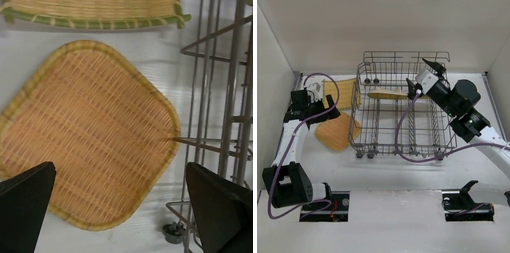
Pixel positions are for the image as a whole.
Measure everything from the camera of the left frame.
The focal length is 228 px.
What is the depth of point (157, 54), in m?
0.305
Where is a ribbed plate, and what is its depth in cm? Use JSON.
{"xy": [90, 12], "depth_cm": 26.4}
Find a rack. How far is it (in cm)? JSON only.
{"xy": [232, 116], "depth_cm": 19.0}
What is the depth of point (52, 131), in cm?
26.7
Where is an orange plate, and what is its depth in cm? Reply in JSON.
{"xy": [84, 133], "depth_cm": 28.3}
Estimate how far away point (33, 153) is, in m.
0.260
